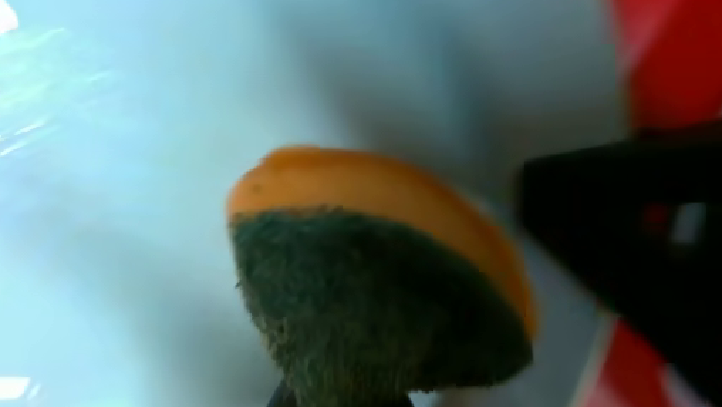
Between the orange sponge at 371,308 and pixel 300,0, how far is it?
roughly 0.054 m

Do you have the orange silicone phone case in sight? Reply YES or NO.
NO

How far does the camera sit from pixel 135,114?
roughly 0.078 m

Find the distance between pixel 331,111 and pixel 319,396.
roughly 0.051 m

